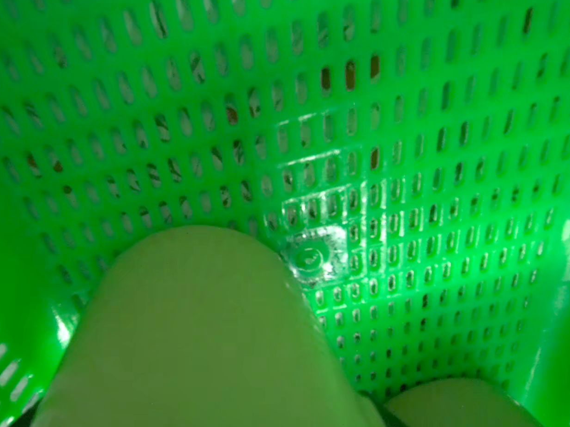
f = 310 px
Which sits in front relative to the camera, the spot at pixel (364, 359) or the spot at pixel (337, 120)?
spot at pixel (337, 120)
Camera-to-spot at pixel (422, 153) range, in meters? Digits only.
0.104
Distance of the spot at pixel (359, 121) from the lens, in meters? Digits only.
0.095
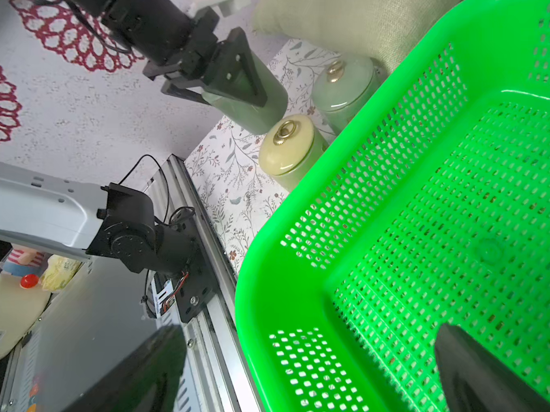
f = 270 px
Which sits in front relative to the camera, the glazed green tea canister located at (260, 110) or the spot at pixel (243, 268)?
spot at pixel (243, 268)
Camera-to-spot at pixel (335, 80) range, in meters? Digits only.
0.302
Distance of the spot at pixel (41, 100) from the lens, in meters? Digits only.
0.558
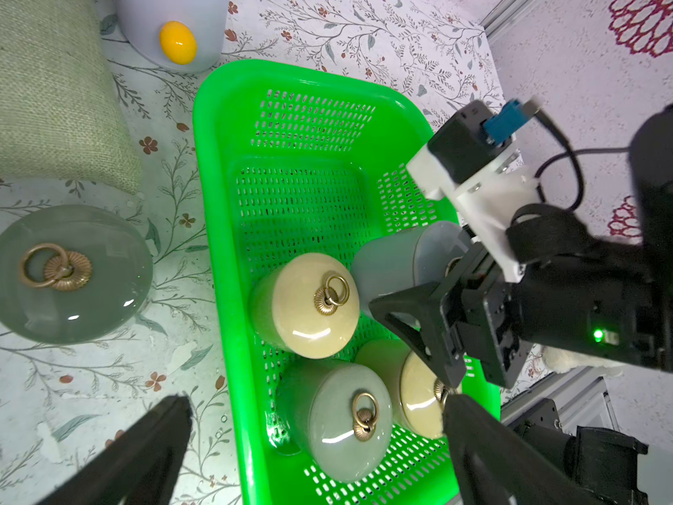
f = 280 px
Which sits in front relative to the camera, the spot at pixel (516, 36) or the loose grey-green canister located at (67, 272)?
loose grey-green canister located at (67, 272)
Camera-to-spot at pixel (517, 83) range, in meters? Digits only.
0.700
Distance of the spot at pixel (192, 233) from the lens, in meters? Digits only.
0.274
